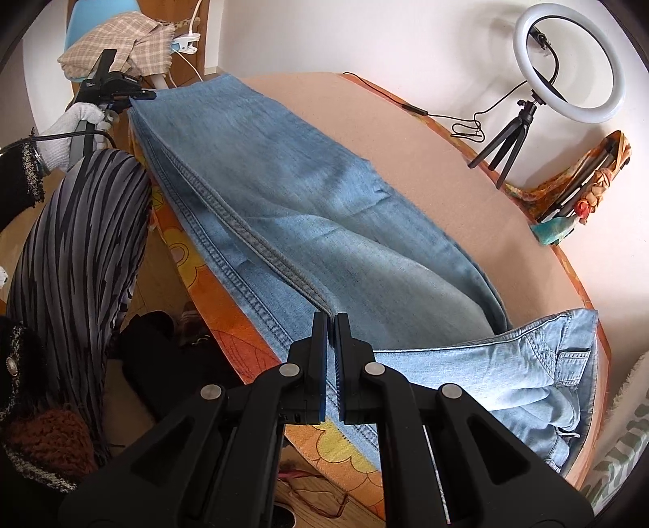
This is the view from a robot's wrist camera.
The estimated depth of point (313, 417) from the camera is 0.07 m.
Point (401, 275) appears at a camera distance of 0.22 m.
Relative to the camera, point (350, 452) sits at a depth of 0.15 m.
